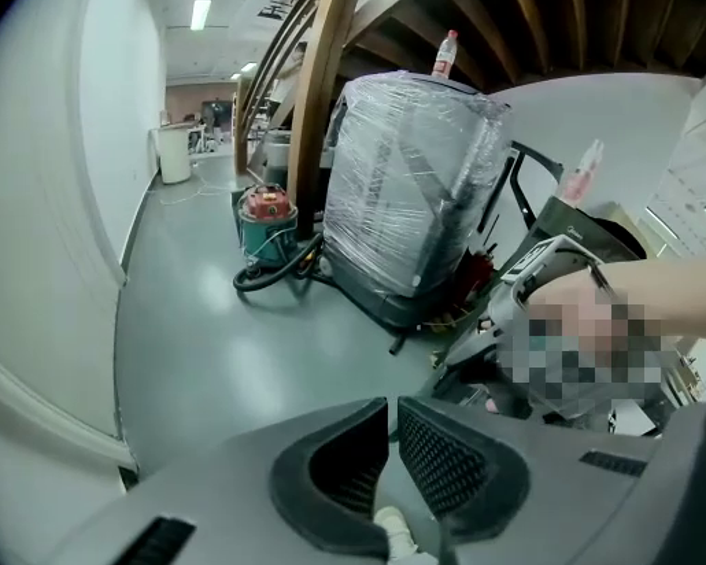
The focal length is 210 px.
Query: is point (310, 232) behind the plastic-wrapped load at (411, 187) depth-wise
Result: Yes
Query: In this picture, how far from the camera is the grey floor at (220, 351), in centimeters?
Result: 82.4 cm
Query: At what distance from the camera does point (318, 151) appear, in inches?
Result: 46.5 in
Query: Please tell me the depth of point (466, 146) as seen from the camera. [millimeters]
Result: 550 mm
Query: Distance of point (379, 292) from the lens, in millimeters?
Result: 963 mm
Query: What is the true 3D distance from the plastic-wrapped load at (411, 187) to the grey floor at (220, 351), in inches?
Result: 40.5 in
